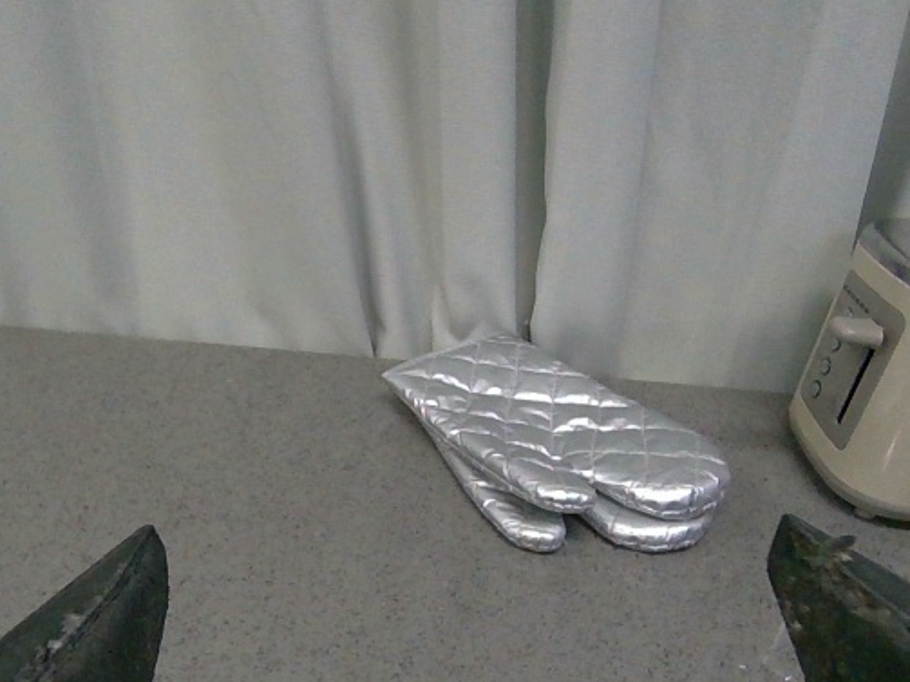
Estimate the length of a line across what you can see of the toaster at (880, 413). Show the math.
Real size ≈ 21.5 cm
Edges: (880, 223), (880, 516)
Size in pixels = 516 − 223 = 293 px
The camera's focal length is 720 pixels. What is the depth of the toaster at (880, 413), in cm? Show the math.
Distance = focal length × real size ÷ size in pixels = 720 × 21.5 ÷ 293 = 52.8 cm
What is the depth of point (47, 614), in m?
0.078
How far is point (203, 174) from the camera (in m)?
0.648
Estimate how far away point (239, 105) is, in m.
0.610
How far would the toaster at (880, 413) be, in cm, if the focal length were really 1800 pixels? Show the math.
Distance = focal length × real size ÷ size in pixels = 1800 × 21.5 ÷ 293 = 132.1 cm
